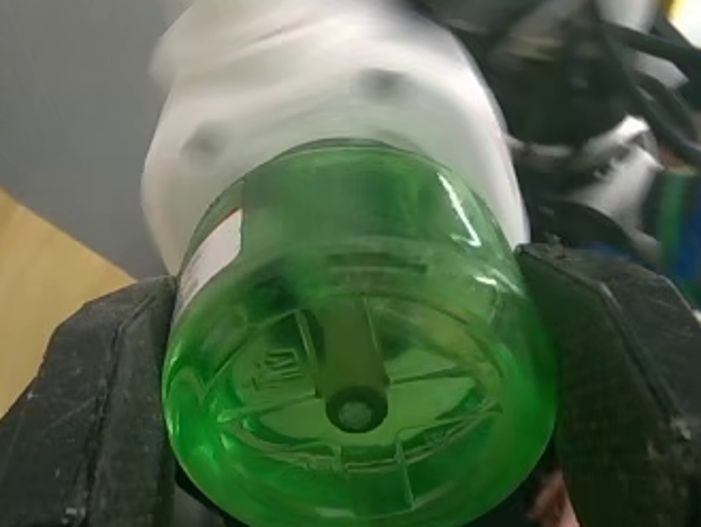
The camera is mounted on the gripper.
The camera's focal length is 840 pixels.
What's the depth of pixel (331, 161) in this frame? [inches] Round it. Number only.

4

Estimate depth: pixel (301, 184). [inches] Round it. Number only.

4

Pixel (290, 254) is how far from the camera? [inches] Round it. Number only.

3

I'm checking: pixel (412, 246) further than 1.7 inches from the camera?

yep

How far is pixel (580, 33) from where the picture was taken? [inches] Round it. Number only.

10

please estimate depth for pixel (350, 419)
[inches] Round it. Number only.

4

